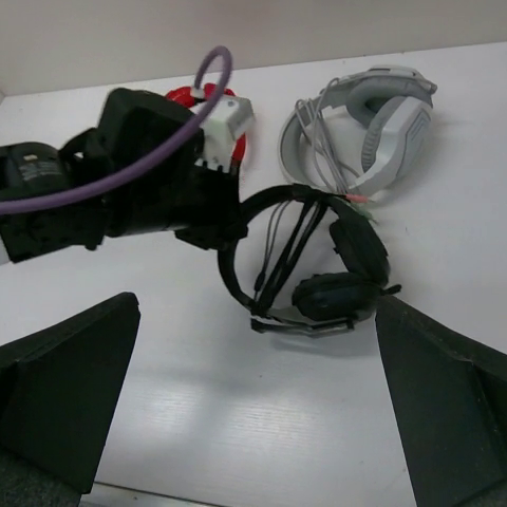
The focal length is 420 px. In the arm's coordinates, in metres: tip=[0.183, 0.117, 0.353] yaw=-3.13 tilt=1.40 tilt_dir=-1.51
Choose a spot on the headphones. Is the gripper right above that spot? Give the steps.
Headphones: at (331, 301)
Spot straight below the gripper: (349, 425)
Error right in the picture ≈ 0.002 m
Error up in the picture ≈ 0.098 m
Picture right, in the arm's axes = (cos(yaw), sin(yaw)) = (cos(-3.13), sin(-3.13)) = (-1.000, -0.012)
Picture up, in the arm's axes = (-sin(yaw), cos(yaw)) = (0.012, -1.000)
Move = error right · picture right + error up · picture up = 0.002 · (-1.000, -0.012) + 0.098 · (0.012, -1.000) = (-0.001, -0.098) m
New position = tip + move = (0.183, 0.117) + (-0.001, -0.098) = (0.182, 0.019) m
Distance to move = √((-0.001)² + (-0.098)²) = 0.098 m
Lined up (within 0.02 m)? 0.098 ≥ 0.02, so no
